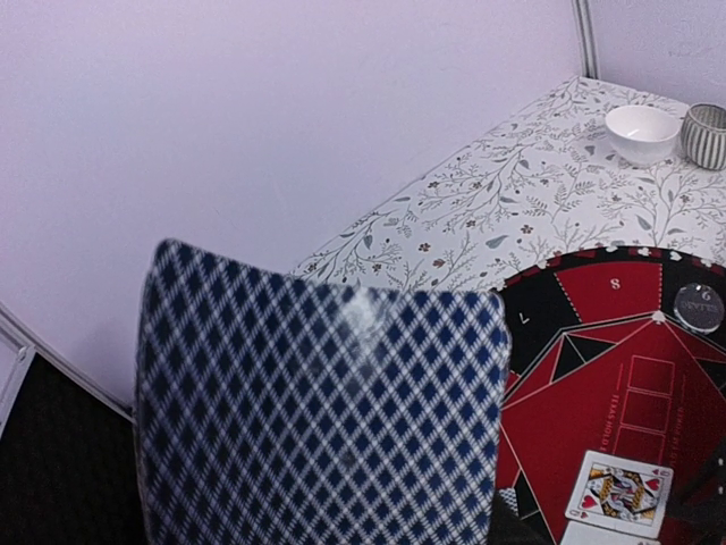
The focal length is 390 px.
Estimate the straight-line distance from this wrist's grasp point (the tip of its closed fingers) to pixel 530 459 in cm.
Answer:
27.1

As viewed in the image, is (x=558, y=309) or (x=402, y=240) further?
(x=402, y=240)

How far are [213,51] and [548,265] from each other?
483 millimetres

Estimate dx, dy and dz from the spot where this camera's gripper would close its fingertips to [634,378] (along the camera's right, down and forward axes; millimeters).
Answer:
(258, 52, 197)

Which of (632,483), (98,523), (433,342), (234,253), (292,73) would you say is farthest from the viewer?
(234,253)

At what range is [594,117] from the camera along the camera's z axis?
589mm

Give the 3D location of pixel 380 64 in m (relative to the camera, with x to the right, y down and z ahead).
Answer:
(0.031, -0.300, 0.517)

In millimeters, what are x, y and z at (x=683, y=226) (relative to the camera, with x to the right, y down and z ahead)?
(411, -52, 370)

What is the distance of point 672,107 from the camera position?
1.730 ft

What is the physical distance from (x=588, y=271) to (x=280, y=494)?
0.438m

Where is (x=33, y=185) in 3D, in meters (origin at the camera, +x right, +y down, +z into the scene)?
(-0.407, -0.102, 0.356)

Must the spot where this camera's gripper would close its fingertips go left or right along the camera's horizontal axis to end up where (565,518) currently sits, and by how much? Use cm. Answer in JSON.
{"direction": "right", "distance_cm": 16.7}

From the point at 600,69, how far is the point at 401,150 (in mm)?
589

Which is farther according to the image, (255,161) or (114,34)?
(255,161)

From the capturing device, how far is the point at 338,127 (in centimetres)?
53.6

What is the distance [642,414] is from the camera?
0.870 feet

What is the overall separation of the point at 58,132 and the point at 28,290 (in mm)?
222

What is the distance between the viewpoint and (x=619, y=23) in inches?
22.99

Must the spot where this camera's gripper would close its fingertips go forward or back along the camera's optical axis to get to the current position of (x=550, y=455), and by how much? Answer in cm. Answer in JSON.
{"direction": "forward", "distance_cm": 18.8}

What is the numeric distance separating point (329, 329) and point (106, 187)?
48.6cm

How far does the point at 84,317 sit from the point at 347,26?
0.559 metres

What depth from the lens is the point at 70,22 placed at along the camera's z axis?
0.296 m

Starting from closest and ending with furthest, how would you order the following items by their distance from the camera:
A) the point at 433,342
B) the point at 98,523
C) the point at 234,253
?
the point at 433,342 < the point at 98,523 < the point at 234,253

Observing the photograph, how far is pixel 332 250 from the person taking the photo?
600 mm

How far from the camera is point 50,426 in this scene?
276 mm

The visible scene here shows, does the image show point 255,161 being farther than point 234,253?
No

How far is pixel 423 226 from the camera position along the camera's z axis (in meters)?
0.558
